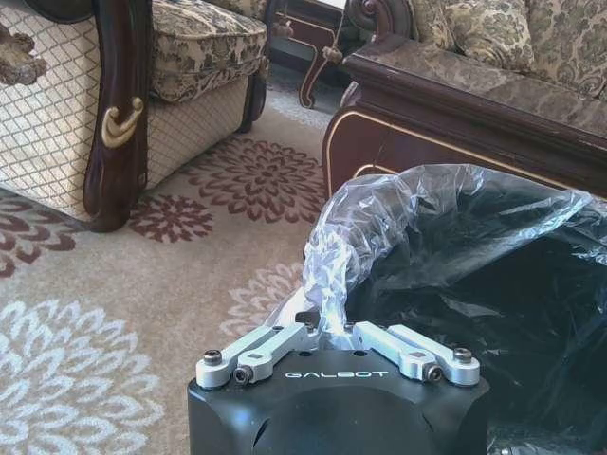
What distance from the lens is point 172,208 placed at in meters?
1.026

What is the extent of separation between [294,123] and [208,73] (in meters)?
0.911

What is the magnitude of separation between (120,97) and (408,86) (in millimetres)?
551

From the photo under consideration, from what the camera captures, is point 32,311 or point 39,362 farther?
point 32,311

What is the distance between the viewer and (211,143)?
1.265 m

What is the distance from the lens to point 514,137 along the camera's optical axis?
693 mm

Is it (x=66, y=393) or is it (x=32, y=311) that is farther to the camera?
(x=32, y=311)

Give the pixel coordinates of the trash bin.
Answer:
(494, 283)

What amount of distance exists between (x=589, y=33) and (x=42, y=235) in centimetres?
261.1

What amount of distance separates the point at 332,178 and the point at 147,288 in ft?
1.527

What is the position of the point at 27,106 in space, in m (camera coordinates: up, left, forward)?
(0.243, 0.529, 0.709)

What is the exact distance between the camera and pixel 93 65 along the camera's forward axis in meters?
0.664

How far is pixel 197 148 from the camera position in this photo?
1177 mm

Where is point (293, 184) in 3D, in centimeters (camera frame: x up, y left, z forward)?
(17.1, 3.9, 131.4)

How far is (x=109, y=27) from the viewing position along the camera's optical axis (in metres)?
0.644

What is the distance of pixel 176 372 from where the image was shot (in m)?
0.651

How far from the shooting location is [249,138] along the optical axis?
152.6cm

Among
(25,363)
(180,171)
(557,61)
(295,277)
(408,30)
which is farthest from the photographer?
(557,61)
